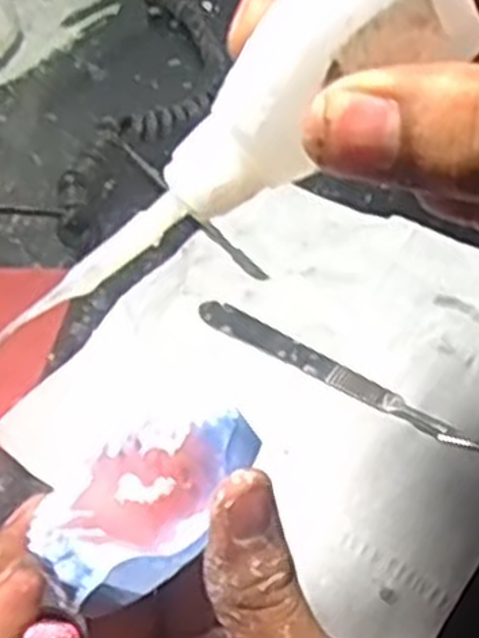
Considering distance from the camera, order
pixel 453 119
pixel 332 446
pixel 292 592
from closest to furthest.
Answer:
pixel 453 119
pixel 292 592
pixel 332 446

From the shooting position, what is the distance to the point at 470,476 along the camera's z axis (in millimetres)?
344

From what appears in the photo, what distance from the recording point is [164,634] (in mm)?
272

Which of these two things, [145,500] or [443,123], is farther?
[145,500]

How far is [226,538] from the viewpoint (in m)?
0.23

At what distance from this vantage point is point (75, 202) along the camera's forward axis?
0.46 m

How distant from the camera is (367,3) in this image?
17.0cm

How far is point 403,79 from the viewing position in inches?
6.86

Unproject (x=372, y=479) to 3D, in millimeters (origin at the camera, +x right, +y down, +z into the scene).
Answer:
(49, 59, 349)

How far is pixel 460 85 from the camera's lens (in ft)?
0.56

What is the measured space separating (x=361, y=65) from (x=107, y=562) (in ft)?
0.40

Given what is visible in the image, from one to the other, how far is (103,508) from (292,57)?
0.14m

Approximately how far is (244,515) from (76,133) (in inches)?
12.82

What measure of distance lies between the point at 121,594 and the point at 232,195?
9.5 centimetres

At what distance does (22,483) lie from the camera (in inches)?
14.64

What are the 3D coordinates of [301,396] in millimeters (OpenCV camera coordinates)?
(25, 31, 380)

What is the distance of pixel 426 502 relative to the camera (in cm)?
33.9

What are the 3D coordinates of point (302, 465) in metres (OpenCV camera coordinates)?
(0.024, 0.055, 0.356)

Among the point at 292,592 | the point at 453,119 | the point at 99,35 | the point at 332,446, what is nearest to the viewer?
the point at 453,119

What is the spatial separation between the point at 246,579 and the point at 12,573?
0.185 feet

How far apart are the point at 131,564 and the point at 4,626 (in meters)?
0.04

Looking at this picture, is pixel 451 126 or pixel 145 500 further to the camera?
pixel 145 500

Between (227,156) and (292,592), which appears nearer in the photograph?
(227,156)
